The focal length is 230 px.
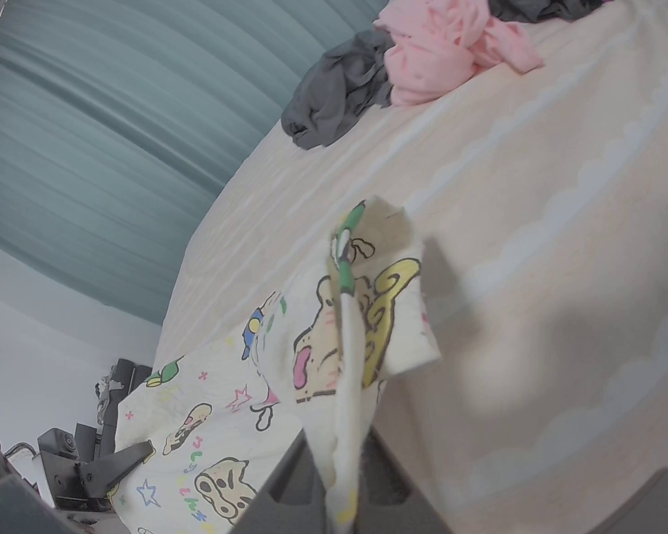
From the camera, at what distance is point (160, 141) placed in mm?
1140

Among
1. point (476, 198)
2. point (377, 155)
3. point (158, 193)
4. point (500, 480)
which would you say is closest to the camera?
point (500, 480)

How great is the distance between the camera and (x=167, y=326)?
2.187 ft

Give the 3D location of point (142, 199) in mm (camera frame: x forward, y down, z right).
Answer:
(1321, -499, -1303)

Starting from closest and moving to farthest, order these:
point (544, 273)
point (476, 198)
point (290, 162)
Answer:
1. point (544, 273)
2. point (476, 198)
3. point (290, 162)

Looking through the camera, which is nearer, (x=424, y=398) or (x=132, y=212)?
(x=424, y=398)

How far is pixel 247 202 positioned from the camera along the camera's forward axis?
54.0 centimetres

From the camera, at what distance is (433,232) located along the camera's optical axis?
13.9cm

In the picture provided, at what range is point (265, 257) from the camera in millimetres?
302

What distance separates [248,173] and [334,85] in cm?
59.8

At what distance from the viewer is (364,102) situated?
1.003 feet

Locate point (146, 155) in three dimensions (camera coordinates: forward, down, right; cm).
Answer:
(116.0, -72.8, -115.2)

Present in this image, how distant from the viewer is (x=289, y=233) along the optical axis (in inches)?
11.11

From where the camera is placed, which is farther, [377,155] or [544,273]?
[377,155]

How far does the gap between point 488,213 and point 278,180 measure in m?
0.396

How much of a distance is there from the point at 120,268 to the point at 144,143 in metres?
1.073

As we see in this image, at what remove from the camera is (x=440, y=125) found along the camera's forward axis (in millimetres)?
181

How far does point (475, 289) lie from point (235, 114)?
1547 mm

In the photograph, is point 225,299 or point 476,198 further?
point 225,299

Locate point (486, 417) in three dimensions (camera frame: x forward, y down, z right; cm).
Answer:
(7.3, 5.9, 6.3)

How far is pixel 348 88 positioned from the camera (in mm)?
281

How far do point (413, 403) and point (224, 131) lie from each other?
5.207 ft

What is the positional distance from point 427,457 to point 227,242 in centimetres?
51.9
